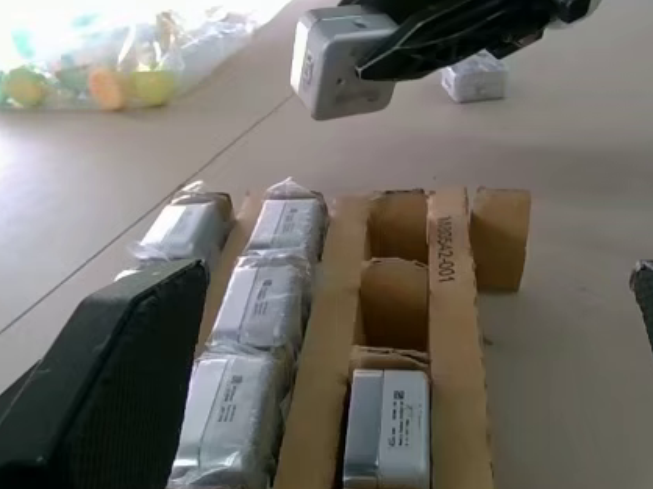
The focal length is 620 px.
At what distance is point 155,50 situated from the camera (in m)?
0.459

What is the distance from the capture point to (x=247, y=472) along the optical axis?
0.160 meters

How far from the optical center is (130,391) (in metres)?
0.071

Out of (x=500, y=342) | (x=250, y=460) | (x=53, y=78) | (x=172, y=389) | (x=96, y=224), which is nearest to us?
(x=172, y=389)

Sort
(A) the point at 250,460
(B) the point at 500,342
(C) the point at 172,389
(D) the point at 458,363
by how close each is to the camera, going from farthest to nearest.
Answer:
(B) the point at 500,342 > (D) the point at 458,363 > (A) the point at 250,460 > (C) the point at 172,389

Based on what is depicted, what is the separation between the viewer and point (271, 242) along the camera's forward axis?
0.768 ft

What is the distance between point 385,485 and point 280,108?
351 millimetres

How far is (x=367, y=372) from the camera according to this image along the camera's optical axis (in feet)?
0.607

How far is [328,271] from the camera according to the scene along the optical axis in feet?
0.782

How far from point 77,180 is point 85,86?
106 millimetres

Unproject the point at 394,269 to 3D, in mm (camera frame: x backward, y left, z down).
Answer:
(-225, -25, 9)

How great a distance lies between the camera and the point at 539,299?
267mm

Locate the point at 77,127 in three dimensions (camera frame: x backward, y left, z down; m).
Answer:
(-0.468, 0.185, -0.087)

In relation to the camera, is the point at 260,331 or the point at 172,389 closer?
the point at 172,389

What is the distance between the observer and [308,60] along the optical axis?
27.2cm

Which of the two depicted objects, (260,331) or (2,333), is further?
(2,333)

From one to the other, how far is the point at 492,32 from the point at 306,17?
8.2 centimetres

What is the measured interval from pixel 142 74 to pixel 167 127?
44mm

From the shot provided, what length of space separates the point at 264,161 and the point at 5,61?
0.232 meters

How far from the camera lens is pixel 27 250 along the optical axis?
0.335 m

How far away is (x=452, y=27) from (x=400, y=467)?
0.185 m

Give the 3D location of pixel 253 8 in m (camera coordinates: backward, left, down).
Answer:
(-0.568, 0.066, -0.217)

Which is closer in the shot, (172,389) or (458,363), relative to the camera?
(172,389)
